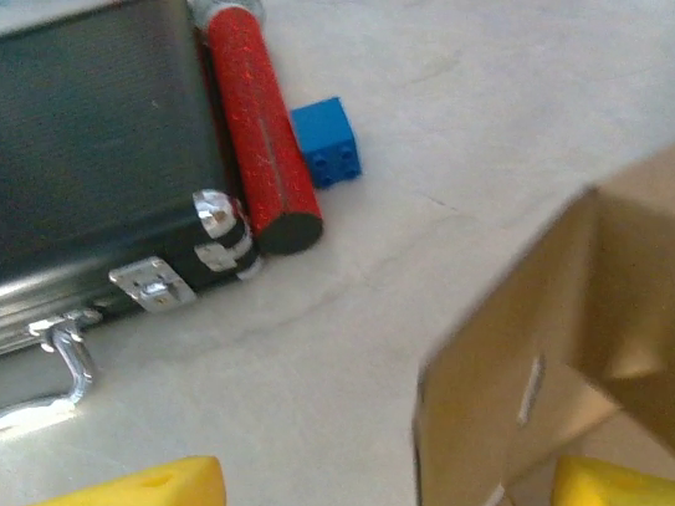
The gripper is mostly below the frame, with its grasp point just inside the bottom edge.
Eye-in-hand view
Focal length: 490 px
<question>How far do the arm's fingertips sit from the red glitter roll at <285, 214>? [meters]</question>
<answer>0.186 meters</answer>
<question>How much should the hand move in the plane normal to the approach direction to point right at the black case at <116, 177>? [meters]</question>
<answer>0.132 meters left; 0.022 meters up</answer>
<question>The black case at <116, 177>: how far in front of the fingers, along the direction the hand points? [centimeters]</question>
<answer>17.2 centimeters</answer>
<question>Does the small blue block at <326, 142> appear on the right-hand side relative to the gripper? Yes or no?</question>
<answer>No</answer>
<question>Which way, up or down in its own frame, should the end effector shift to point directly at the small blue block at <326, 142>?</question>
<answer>Up</answer>
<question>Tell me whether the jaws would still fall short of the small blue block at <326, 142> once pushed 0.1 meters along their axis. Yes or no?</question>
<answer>Yes</answer>
